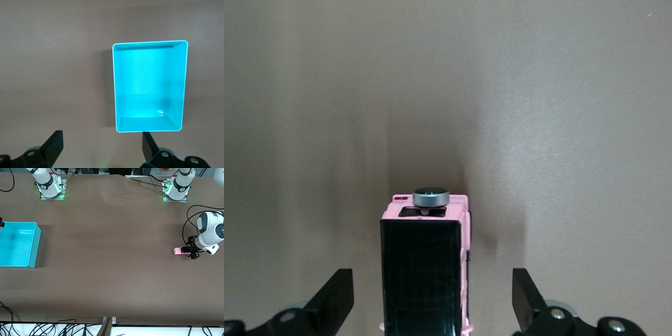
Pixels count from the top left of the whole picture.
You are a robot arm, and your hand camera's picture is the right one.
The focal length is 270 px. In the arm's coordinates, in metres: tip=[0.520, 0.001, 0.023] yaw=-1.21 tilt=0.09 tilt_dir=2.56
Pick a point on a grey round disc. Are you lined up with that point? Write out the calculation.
Grey round disc: at (432, 198)
Going straight down, the gripper lands at: (433, 273)
Offset right in the picture ≈ 0.003 m
Offset up in the picture ≈ 0.050 m
Picture right, in the arm's axes = (cos(yaw), sin(yaw)) = (cos(-1.21), sin(-1.21)) = (0.353, -0.936)
Picture up, in the arm's axes = (-sin(yaw), cos(yaw)) = (0.936, 0.353)
Move = offset right × picture right + offset up × picture up = 0.003 × (0.353, -0.936) + 0.050 × (0.936, 0.353) = (0.048, 0.015) m
New position = tip + move = (0.520, 0.001) + (0.048, 0.015) = (0.568, 0.016) m
Distance to move = √(0.048² + 0.015²) = 0.050 m
Lined up (within 0.02 m)? 0.050 ≥ 0.02, so no
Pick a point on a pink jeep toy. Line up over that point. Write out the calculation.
Pink jeep toy: at (428, 273)
Going straight down, the gripper lands at: (433, 273)
Offset right in the picture ≈ 0.001 m
Offset up in the picture ≈ 0.015 m
Picture right, in the arm's axes = (cos(yaw), sin(yaw)) = (cos(-1.21), sin(-1.21)) = (0.353, -0.936)
Picture up, in the arm's axes = (-sin(yaw), cos(yaw)) = (0.936, 0.353)
Move = offset right × picture right + offset up × picture up = 0.001 × (0.353, -0.936) + 0.015 × (0.936, 0.353) = (0.014, 0.004) m
New position = tip + move = (0.520, 0.001) + (0.014, 0.004) = (0.534, 0.005) m
Distance to move = √(0.014² + 0.004²) = 0.015 m
Lined up to begin with (within 0.02 m)? 0.015 < 0.02, so yes
